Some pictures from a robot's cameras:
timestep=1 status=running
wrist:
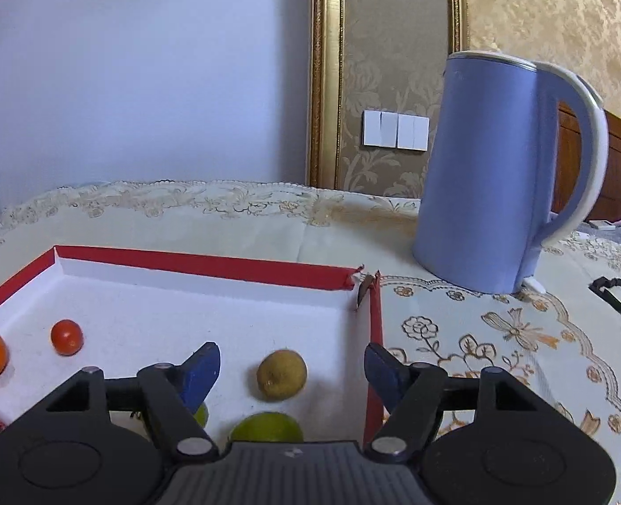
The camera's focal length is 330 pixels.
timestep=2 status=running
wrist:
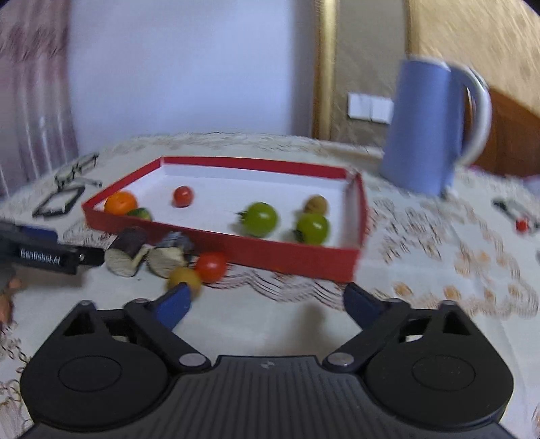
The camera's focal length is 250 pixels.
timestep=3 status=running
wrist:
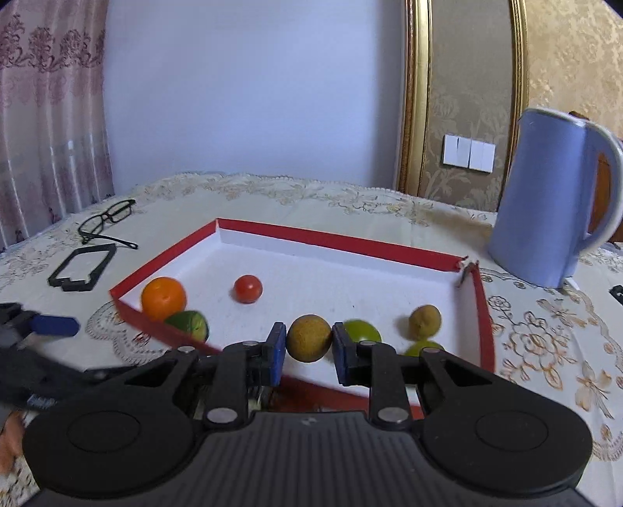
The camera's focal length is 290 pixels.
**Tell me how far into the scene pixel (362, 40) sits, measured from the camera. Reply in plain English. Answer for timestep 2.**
Roughly 67.3 cm.

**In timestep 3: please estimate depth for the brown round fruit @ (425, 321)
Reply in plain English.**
The brown round fruit @ (425, 321) sits about 21.7 cm away.

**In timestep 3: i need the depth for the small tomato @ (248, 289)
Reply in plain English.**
25.8 cm.

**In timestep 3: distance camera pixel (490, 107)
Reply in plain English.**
65.5 cm or so.

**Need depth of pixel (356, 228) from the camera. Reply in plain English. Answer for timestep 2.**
Pixel (356, 228) sits about 23.5 cm away.

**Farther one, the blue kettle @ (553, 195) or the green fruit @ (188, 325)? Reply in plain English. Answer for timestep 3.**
My answer is the blue kettle.

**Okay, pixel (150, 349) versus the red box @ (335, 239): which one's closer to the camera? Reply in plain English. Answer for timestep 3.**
Pixel (150, 349) is closest.

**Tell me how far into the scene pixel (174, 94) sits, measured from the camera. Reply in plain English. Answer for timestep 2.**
Its depth is about 91.3 cm.

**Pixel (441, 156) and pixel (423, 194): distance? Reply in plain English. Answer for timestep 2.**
Estimated: 7.2 cm.

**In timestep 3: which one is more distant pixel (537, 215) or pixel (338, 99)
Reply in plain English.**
It's pixel (338, 99).

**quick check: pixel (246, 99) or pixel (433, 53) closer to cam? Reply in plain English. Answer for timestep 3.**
Pixel (433, 53) is in front.

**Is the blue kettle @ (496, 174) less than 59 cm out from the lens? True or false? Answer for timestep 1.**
True.

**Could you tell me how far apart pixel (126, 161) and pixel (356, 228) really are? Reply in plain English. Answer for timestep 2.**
About 51.7 cm.

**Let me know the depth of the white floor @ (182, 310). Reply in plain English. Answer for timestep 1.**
Close to 24.3 cm.

